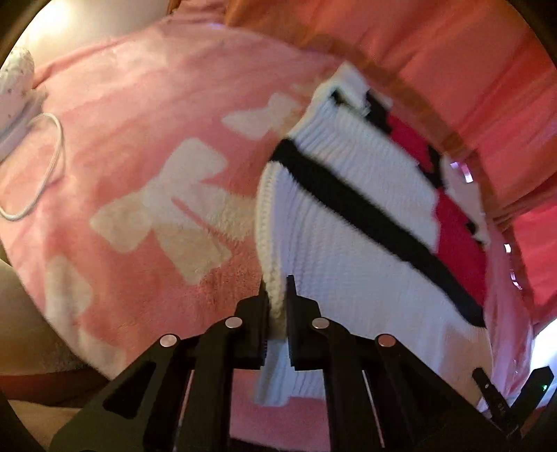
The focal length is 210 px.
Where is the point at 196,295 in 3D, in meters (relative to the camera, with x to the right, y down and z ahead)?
(-0.049, 0.043, 0.116)

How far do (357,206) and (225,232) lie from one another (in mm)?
127

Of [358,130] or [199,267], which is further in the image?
[358,130]

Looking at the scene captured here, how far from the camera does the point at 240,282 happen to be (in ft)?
0.43

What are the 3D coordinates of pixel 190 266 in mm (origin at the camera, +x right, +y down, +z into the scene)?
(-54, 26, 122)

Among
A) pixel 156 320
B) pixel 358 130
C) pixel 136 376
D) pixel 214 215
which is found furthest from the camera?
pixel 358 130

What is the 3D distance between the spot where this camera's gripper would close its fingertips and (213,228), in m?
0.05

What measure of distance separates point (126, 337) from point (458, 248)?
415 mm

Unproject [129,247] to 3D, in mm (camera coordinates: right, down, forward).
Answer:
(-94, 15, 111)

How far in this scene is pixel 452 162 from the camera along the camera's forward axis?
0.40 m

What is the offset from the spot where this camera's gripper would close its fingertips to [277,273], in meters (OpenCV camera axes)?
(0.000, -0.007, -0.012)

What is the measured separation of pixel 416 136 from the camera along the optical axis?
336 millimetres

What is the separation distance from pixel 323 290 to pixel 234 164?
0.12 meters

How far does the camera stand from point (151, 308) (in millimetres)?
103

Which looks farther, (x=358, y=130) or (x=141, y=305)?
(x=358, y=130)

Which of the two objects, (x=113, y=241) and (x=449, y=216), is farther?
(x=449, y=216)

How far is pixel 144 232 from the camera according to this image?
0.12 meters

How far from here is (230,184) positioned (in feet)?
0.51

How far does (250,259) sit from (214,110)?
0.15 meters

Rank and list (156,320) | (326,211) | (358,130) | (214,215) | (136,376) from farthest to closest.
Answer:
(358,130)
(326,211)
(214,215)
(156,320)
(136,376)

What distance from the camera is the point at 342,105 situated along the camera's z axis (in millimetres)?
259

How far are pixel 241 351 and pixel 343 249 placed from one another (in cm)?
12.7

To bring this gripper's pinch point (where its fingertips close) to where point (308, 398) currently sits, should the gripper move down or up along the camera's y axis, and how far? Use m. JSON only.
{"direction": "down", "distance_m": 0.097}

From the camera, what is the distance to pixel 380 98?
35.7cm

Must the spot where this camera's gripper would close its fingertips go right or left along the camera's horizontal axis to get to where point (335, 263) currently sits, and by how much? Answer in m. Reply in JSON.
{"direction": "right", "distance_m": 0.046}

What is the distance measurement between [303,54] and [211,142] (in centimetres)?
34.9

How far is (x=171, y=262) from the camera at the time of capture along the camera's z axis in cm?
11.8
